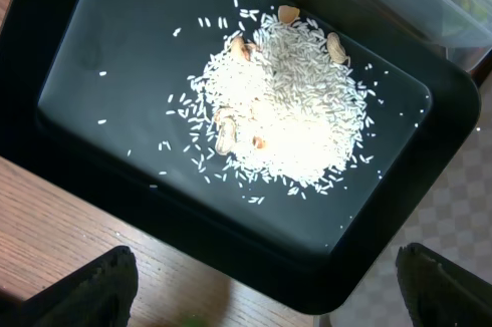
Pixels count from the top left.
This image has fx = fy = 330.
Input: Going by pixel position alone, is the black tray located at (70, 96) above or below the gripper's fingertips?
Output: above
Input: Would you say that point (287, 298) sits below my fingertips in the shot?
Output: yes
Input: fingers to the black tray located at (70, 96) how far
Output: 8.2 inches
